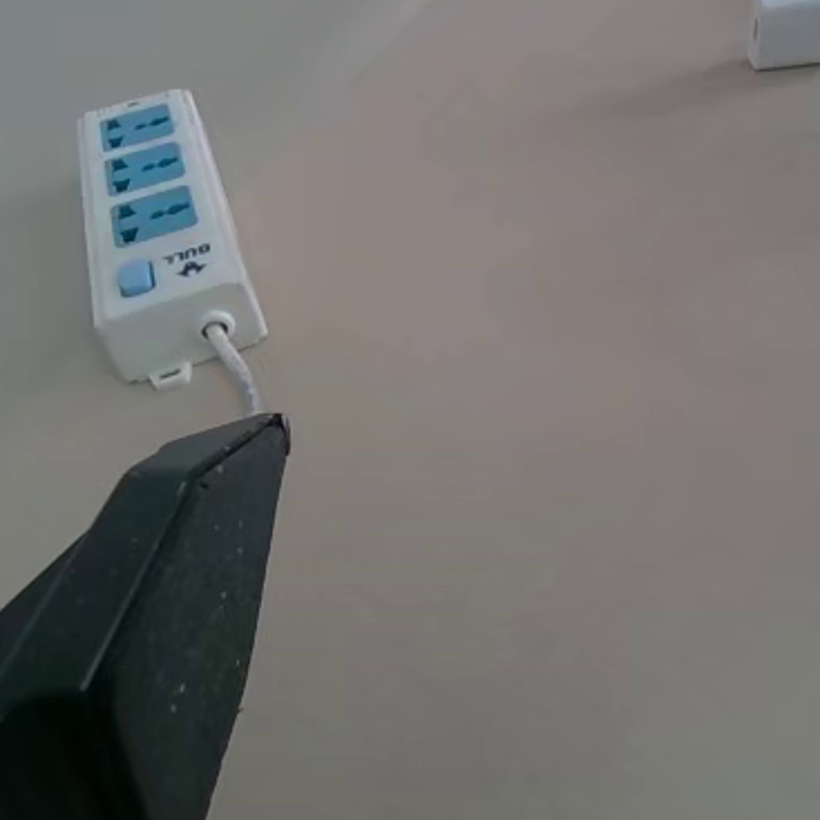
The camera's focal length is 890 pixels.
(1) What would you say the width of the power strip is?
Solution: 5 centimetres.
